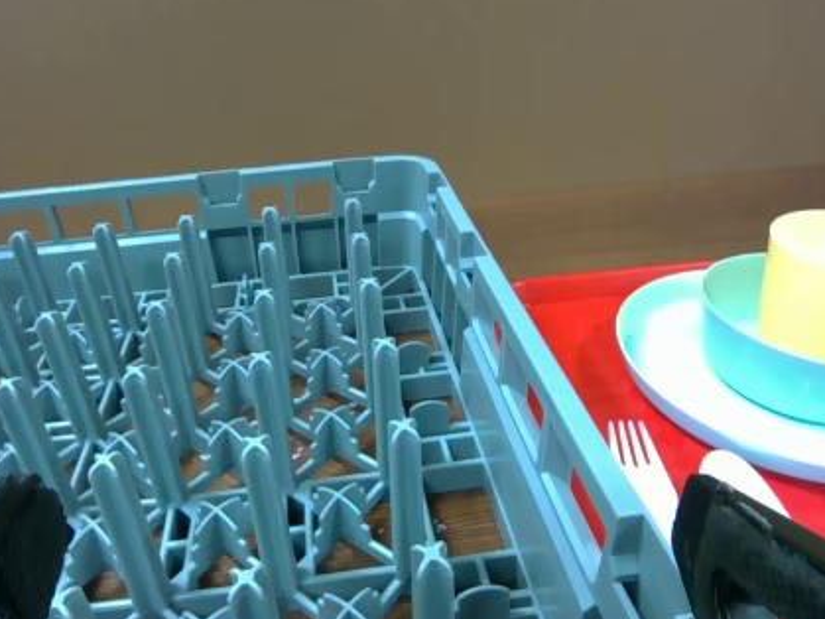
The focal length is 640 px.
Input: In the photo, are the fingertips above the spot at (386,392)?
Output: No
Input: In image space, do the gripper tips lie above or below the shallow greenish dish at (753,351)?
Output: Below
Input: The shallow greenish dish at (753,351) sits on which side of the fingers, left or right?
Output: Right
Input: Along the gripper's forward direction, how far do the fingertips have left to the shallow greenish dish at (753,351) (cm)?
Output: 20.9 cm
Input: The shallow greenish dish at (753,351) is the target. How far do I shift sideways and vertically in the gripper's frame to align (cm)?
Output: Right: 19.9 cm, down: 10.5 cm
